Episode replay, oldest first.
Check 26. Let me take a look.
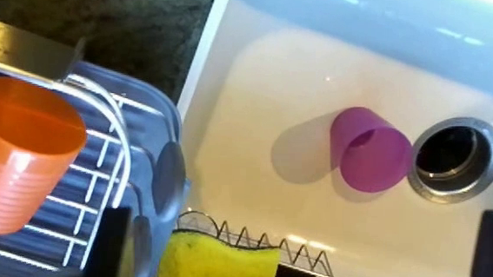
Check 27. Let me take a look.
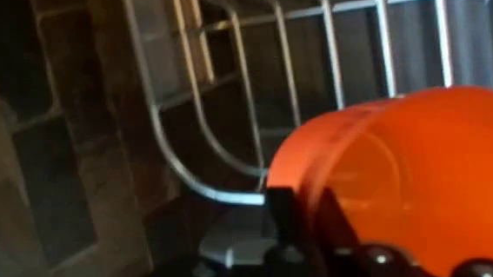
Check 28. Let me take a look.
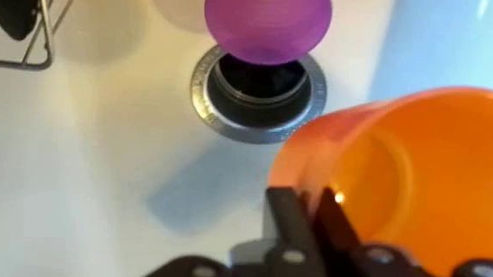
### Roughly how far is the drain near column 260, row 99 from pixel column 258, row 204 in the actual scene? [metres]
0.13 meters.

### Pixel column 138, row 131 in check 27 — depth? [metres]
0.49 meters.

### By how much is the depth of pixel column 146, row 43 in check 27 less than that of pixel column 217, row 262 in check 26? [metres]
0.27 meters.

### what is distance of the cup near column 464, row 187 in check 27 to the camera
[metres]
0.20 meters.

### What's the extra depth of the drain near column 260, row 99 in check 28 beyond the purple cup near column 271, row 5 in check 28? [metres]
0.13 meters.

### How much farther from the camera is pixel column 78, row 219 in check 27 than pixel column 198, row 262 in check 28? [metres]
0.32 meters.

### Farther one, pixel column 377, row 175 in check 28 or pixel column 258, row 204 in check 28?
Pixel column 258, row 204 in check 28.

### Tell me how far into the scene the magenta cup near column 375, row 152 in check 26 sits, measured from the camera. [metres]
0.70 meters.

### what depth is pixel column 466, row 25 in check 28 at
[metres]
0.49 meters.

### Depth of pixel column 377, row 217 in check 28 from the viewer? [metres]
0.22 meters.

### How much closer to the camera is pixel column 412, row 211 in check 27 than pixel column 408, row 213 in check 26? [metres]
0.60 meters.

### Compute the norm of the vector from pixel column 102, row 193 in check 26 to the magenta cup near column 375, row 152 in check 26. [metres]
0.35 meters.

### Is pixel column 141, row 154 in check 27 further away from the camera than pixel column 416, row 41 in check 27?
Yep.

